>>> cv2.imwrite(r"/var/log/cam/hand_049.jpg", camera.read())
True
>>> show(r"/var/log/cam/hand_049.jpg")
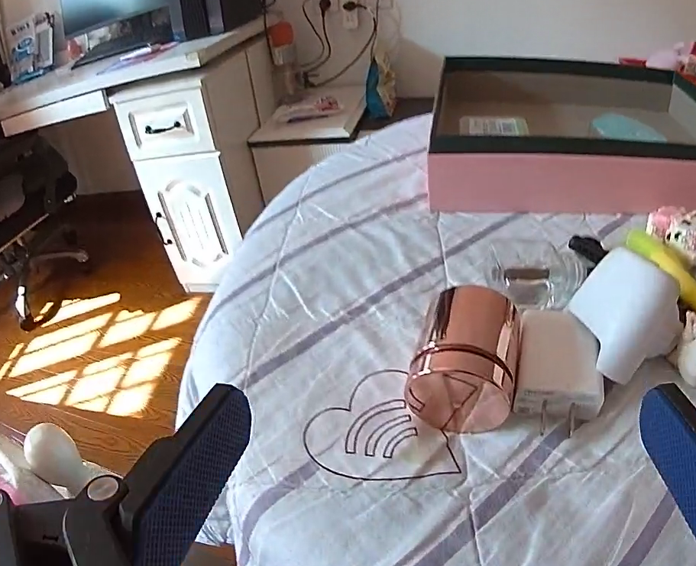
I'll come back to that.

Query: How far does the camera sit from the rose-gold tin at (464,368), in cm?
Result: 17.4
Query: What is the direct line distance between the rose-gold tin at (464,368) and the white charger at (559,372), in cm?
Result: 4.7
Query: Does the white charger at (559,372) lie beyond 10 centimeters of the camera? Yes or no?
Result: Yes
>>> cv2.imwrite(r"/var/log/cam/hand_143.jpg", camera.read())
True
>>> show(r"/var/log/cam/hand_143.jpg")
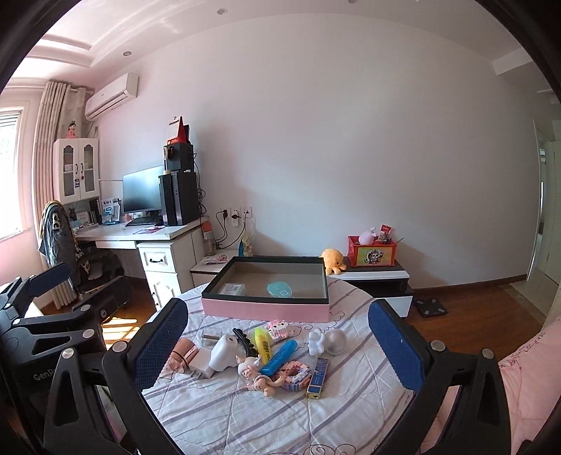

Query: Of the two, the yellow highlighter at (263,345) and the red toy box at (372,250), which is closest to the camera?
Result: yellow highlighter
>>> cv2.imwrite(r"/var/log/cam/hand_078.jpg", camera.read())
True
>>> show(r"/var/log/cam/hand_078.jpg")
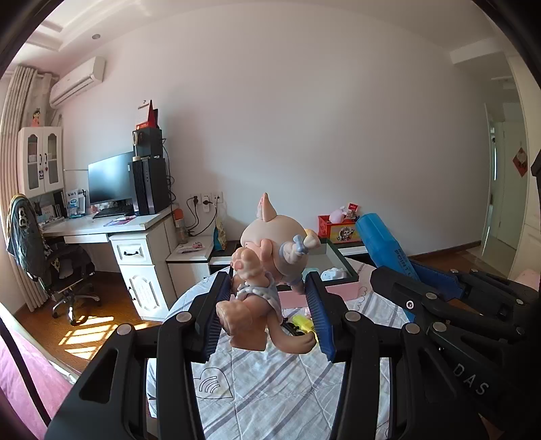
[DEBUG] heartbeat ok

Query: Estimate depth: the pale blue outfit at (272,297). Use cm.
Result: 9.6
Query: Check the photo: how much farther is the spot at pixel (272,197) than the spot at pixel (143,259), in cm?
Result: 48.5
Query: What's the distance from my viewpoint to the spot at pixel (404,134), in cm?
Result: 145.8
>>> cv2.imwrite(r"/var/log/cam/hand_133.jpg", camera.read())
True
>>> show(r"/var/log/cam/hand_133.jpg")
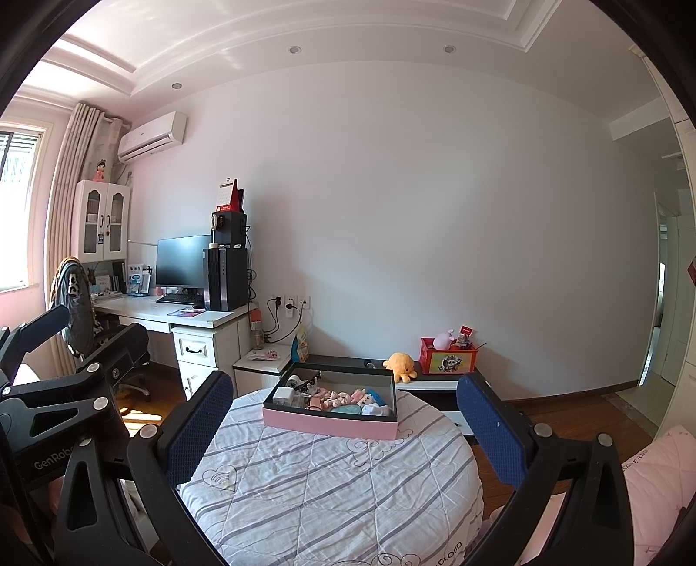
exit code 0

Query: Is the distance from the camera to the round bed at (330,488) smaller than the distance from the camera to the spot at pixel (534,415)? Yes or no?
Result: Yes
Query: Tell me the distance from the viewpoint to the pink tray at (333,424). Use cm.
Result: 49.6
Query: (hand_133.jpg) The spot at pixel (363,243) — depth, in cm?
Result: 162.9
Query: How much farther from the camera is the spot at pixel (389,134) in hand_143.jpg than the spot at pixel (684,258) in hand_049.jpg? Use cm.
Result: 106.5
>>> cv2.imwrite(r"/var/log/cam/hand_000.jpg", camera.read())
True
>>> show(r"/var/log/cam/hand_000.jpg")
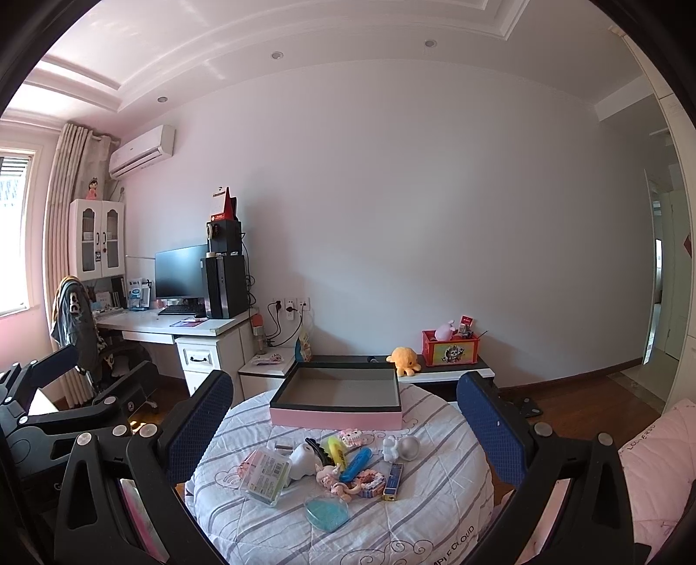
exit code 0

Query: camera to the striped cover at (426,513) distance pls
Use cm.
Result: 27.4
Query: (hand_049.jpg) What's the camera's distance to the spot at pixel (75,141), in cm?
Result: 184.8
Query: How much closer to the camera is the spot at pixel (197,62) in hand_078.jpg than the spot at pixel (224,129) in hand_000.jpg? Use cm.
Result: 37.1
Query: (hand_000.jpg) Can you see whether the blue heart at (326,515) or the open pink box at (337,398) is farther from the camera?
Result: open pink box
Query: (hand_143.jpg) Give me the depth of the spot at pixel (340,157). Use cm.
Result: 141.1
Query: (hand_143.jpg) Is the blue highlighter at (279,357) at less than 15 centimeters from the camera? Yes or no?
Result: No
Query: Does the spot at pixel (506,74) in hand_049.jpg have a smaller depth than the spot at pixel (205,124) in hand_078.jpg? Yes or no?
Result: Yes
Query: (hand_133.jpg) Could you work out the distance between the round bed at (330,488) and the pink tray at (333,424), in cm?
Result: 15.2
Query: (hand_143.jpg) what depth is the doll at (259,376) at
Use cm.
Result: 26.0
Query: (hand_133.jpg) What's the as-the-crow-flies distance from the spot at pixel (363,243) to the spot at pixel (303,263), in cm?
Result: 39.8
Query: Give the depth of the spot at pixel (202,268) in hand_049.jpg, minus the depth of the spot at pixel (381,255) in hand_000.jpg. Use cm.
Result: -24.6
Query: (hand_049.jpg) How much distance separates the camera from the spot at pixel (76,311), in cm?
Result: 147.7
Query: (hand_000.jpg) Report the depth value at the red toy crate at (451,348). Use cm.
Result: 144.3
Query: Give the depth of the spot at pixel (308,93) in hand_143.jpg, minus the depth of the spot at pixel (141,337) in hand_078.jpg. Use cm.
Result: 125.2
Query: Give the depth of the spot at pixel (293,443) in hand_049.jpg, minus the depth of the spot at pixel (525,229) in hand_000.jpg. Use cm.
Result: -127.7
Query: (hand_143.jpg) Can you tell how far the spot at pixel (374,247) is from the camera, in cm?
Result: 133.9
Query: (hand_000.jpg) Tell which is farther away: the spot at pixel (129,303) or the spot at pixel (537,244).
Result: spot at pixel (129,303)
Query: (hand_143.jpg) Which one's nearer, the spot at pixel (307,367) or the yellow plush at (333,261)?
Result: spot at pixel (307,367)
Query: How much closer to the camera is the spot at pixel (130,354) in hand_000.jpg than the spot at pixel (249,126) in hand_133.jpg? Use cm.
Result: 21.5
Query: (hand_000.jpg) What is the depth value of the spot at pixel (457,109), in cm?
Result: 141.1
